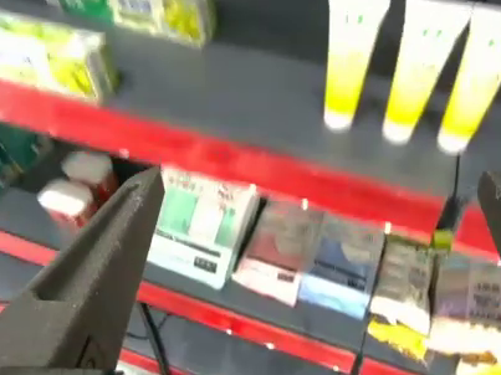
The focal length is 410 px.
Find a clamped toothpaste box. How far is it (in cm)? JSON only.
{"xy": [336, 284], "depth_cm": 68.9}
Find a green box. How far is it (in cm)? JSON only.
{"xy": [157, 4], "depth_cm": 44.0}
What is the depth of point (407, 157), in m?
0.360
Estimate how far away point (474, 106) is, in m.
0.331
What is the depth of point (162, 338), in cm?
106.5
